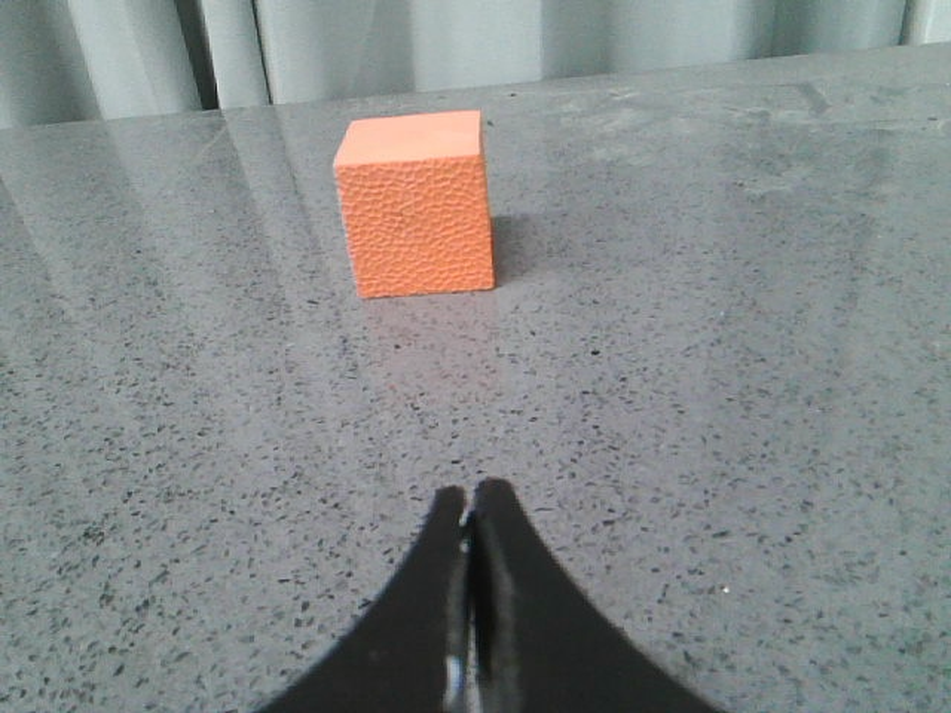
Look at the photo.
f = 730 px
1. 1 inch: is the orange block at (416, 205) wider than that?
yes
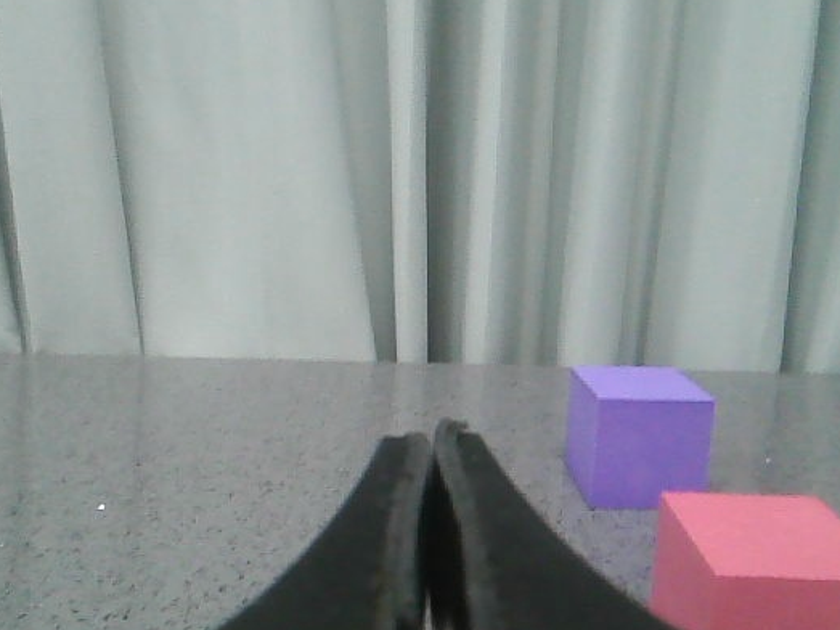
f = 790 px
2. 6.3 inches: is the purple cube at (640, 434) wider than that?
no
